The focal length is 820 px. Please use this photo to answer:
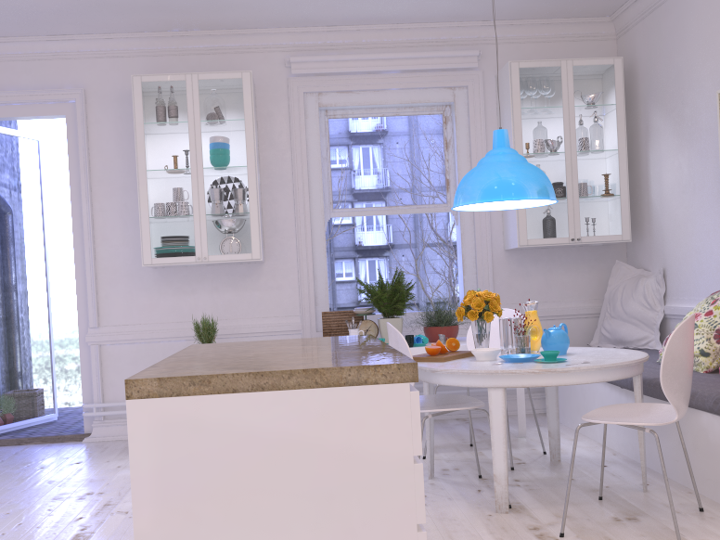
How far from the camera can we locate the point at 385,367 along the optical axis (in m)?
1.85

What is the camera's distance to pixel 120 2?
536cm

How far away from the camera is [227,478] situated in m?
1.81

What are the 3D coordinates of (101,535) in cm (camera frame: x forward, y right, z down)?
(351, -112, 115)

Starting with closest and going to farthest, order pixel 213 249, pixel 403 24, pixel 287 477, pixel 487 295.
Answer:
pixel 287 477 < pixel 487 295 < pixel 213 249 < pixel 403 24

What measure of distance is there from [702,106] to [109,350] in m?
4.31

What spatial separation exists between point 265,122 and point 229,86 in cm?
49

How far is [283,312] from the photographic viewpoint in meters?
6.08

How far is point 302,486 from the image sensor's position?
5.99 ft

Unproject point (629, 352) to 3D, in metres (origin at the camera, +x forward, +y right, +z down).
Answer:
(4.03, 1.32, 0.40)

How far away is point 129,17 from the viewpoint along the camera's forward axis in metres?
5.65

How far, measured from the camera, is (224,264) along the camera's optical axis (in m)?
6.05

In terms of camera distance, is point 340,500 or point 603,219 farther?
point 603,219

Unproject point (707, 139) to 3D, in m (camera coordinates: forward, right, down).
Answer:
(5.02, 2.09, -0.78)

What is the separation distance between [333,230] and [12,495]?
5616 millimetres

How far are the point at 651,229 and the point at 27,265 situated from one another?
488cm

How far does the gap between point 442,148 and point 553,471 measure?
9.50ft

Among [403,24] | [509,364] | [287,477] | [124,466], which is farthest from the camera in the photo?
[403,24]

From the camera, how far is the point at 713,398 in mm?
3527

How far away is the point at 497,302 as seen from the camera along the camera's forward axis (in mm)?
4227

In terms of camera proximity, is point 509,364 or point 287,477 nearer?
point 287,477

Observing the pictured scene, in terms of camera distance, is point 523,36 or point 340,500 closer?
point 340,500

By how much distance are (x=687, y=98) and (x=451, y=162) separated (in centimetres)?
176
